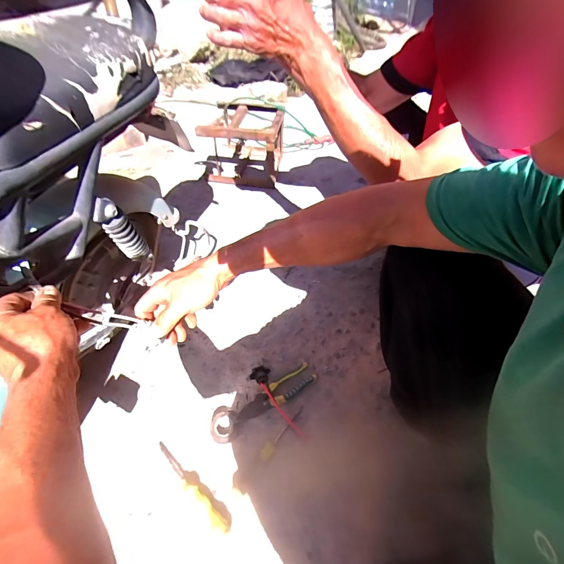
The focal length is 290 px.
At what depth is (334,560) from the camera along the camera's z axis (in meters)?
0.49

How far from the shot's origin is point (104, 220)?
424 mm

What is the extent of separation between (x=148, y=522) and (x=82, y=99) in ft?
2.10

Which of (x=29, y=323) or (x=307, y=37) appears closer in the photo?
(x=29, y=323)

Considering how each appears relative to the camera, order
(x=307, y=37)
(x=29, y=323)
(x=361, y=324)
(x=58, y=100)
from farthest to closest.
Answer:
1. (x=361, y=324)
2. (x=307, y=37)
3. (x=58, y=100)
4. (x=29, y=323)

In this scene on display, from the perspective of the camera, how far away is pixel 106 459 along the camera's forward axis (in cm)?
55.6

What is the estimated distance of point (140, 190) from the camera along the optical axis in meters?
0.59

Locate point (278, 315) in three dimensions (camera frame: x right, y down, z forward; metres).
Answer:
(-0.009, 0.091, 0.787)

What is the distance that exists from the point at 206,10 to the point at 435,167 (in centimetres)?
37.4

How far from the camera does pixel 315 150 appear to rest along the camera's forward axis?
1.40 m

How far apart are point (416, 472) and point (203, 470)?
1.356ft

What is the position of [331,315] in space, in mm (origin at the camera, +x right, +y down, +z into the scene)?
(130, 89, 772)

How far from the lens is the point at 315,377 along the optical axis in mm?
664

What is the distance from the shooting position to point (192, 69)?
203.3 cm

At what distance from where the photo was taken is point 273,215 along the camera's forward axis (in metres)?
1.06

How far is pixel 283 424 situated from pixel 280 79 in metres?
2.19

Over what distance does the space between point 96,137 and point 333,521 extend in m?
0.71

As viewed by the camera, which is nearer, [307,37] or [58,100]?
[58,100]

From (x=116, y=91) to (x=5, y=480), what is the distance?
0.41 metres

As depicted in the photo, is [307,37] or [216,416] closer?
[307,37]

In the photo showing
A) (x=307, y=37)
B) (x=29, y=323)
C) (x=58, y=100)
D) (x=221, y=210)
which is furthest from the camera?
(x=221, y=210)

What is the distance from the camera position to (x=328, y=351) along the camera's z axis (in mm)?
713

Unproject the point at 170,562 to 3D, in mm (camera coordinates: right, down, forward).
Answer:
(-178, 448, 469)
